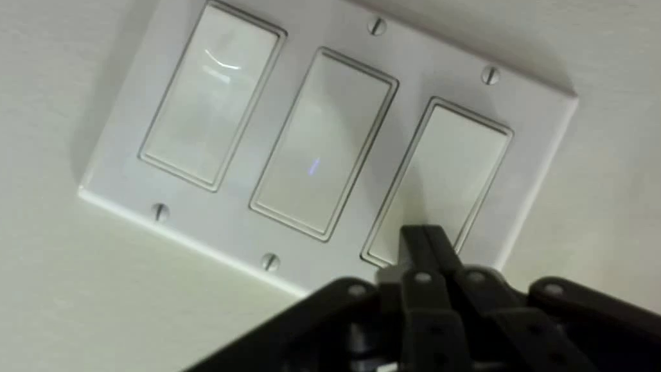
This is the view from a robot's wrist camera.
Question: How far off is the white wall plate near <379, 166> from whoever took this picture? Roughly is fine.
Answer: 18 cm.

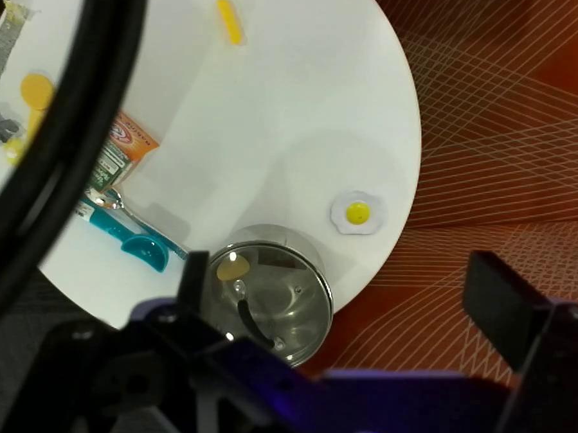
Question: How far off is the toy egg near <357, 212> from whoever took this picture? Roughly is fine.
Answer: 56 cm.

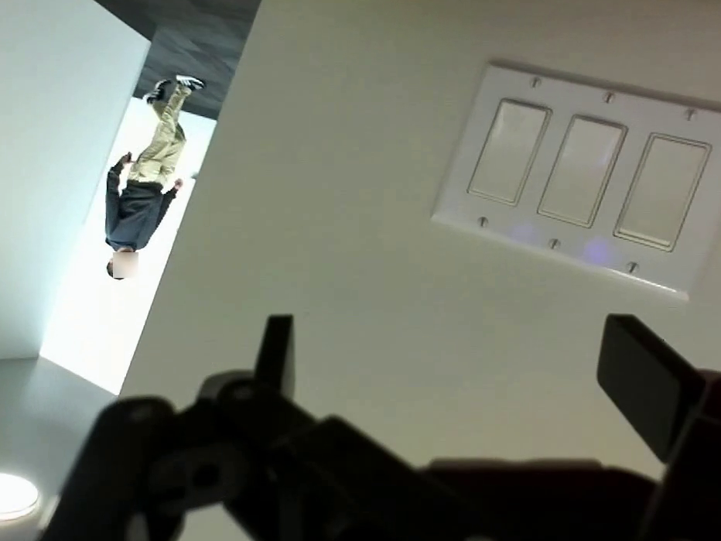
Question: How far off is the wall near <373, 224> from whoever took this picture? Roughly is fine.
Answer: 40 cm.

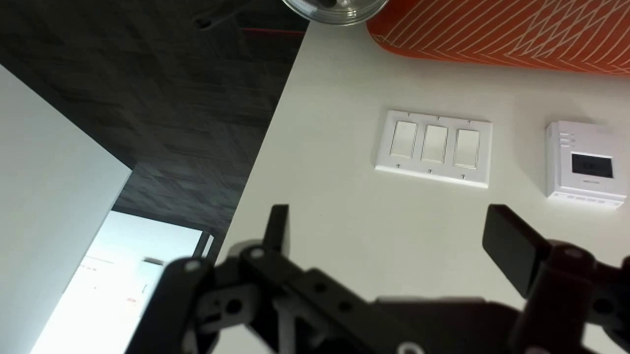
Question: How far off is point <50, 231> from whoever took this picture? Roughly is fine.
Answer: 347 cm.

